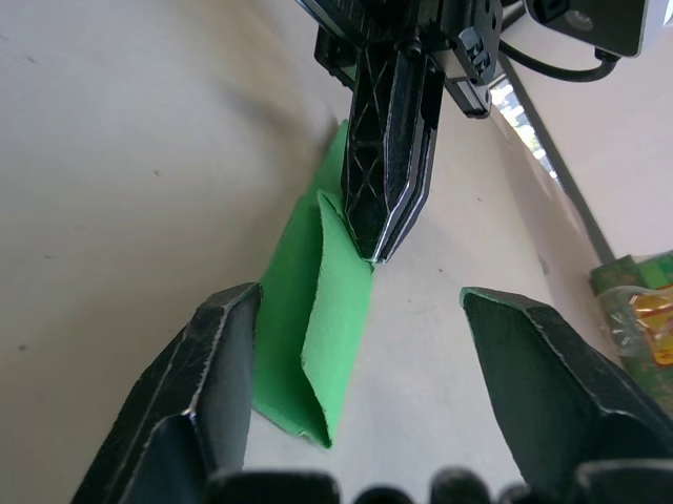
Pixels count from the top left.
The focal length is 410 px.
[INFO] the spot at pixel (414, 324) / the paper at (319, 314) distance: 6.0 cm
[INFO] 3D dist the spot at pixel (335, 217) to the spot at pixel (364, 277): 2.3 cm
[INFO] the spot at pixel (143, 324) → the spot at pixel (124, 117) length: 5.6 cm
